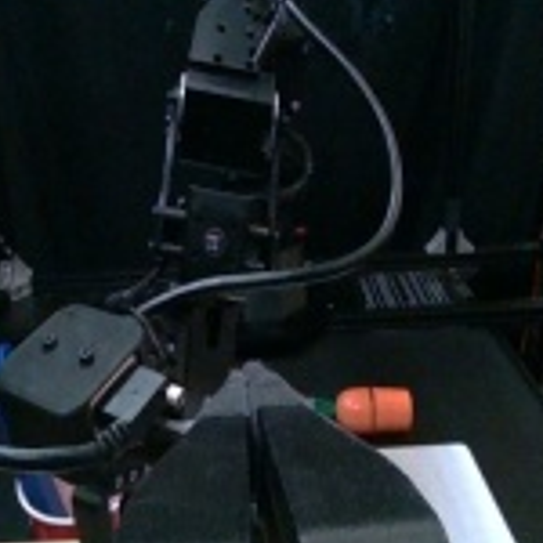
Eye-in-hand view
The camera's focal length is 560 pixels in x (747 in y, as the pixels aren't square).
How much distance separates the camera from point column 77, row 226?
0.922 m
Tell me the distance from the viewpoint to point column 164, row 19.
0.866 m
Can you tell me which is farther away, point column 302, row 298 or point column 95, row 179?
point column 95, row 179
What's the range from the camera to point column 219, row 164?
0.306 m
depth of point column 81, row 334
0.233 m
Can you tell if point column 309, row 128 is more than 2.2 m away from the camera?
nope
Taking depth into account, what's the distance between point column 219, row 164 and point column 77, row 226?
0.685 m
